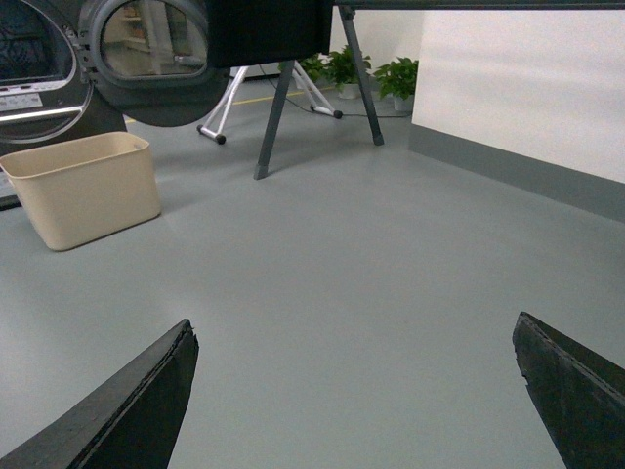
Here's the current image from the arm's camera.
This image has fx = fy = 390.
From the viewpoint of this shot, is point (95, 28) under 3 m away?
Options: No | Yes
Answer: Yes
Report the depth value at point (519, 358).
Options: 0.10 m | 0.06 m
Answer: 0.10 m
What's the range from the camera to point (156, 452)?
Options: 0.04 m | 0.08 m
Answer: 0.08 m
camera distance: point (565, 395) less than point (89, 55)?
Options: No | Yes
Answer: Yes
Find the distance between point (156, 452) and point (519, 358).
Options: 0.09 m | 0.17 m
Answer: 0.09 m
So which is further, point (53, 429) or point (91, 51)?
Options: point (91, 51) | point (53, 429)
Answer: point (91, 51)
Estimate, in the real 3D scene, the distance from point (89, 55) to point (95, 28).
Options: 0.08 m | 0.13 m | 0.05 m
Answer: 0.08 m
